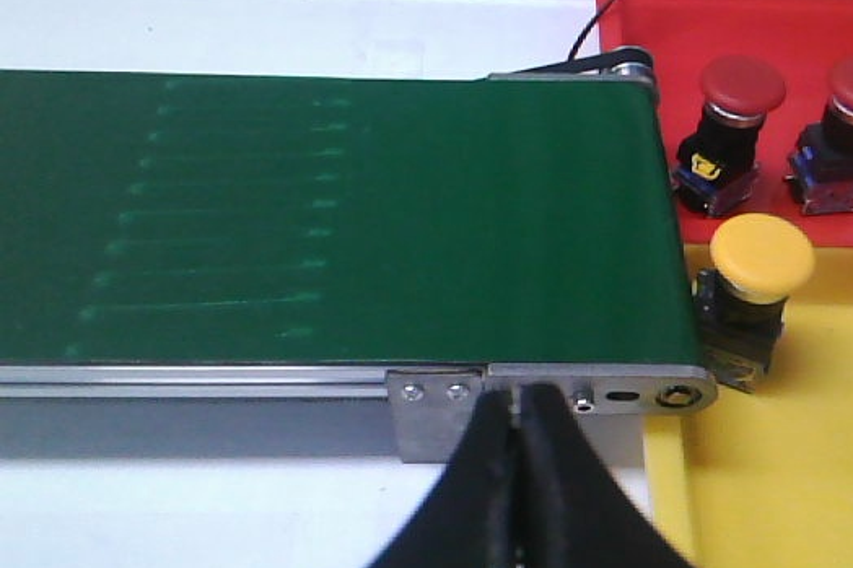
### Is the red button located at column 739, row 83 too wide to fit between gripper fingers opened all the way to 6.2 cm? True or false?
false

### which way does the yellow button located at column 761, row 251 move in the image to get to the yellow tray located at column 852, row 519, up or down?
down

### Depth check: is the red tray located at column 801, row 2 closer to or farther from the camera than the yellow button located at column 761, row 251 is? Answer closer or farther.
farther

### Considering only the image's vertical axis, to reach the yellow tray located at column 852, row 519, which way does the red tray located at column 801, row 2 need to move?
down

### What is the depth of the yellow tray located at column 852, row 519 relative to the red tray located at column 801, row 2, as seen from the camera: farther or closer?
closer

